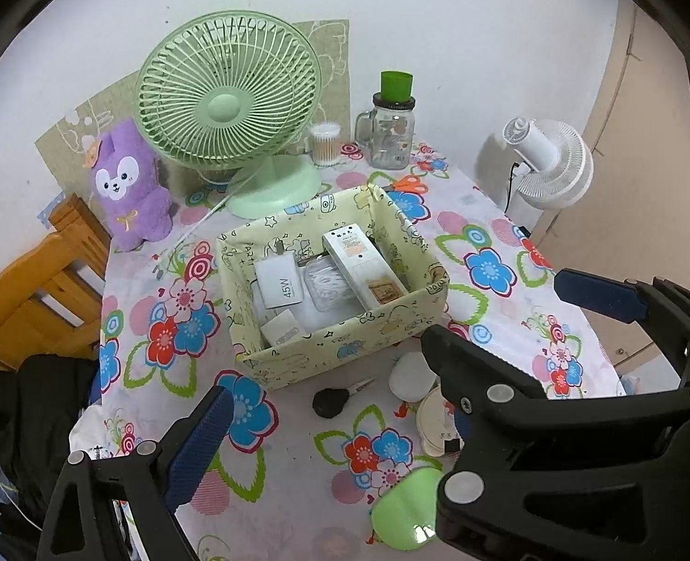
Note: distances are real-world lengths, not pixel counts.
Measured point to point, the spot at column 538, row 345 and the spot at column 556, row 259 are 123 centimeters apart.
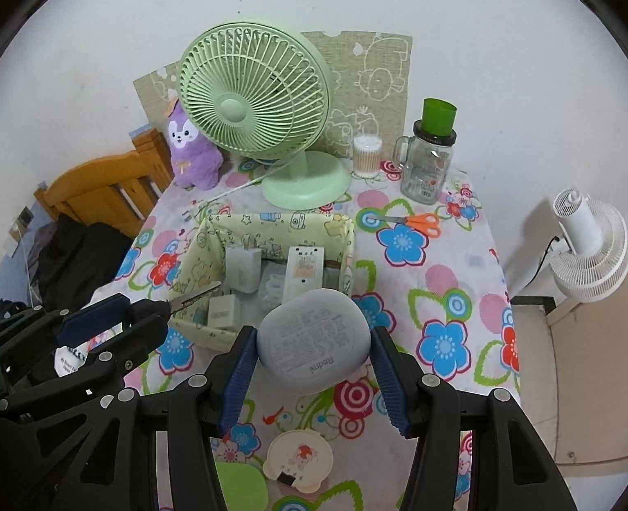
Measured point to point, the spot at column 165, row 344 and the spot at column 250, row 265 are 18 centimeters apart.
